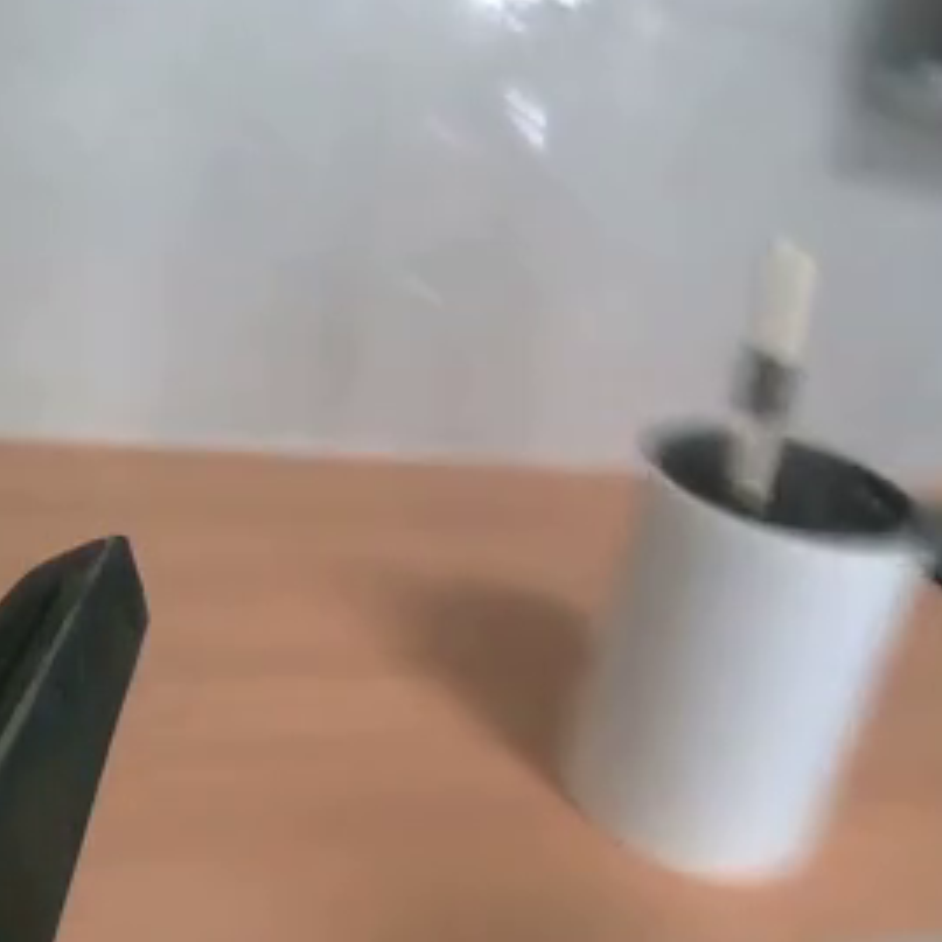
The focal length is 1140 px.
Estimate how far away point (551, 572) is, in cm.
87.1
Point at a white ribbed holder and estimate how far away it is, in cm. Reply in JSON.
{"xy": [747, 639], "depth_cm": 53.6}
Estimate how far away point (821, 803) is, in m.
0.622
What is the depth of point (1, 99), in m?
0.793
